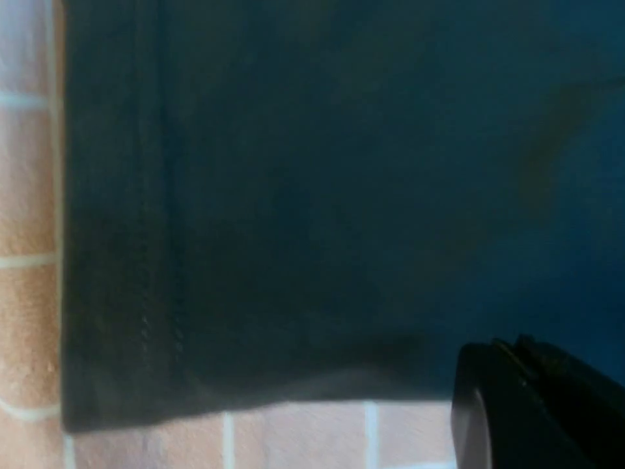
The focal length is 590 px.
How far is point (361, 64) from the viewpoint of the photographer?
0.160 m

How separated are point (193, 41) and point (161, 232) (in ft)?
0.167

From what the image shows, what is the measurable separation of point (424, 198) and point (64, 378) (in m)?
0.107

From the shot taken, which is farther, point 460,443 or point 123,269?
point 123,269

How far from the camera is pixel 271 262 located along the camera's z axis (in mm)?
156

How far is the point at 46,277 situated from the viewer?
0.496 ft

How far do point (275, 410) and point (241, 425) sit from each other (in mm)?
11

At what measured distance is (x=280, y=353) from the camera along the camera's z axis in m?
0.156

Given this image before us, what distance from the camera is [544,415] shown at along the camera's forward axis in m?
0.093

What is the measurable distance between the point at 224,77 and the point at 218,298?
0.192 ft

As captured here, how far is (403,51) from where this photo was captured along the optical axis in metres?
0.161

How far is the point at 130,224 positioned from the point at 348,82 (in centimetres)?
6.9

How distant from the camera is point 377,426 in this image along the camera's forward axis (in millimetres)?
164

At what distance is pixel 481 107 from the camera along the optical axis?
0.165 metres

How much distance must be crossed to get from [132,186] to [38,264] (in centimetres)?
3.2

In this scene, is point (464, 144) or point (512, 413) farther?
point (464, 144)

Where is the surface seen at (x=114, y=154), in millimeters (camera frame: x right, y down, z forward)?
(-52, -21, 151)

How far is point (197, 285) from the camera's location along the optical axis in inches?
6.03

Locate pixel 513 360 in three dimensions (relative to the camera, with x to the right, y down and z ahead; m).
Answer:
(0.036, 0.023, 0.108)

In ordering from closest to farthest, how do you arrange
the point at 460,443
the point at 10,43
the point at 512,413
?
the point at 512,413 < the point at 460,443 < the point at 10,43

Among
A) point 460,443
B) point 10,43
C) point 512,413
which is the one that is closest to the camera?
point 512,413

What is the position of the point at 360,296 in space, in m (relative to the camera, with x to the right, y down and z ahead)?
(0.013, 0.017, 0.158)

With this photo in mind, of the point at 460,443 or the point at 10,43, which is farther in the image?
the point at 10,43
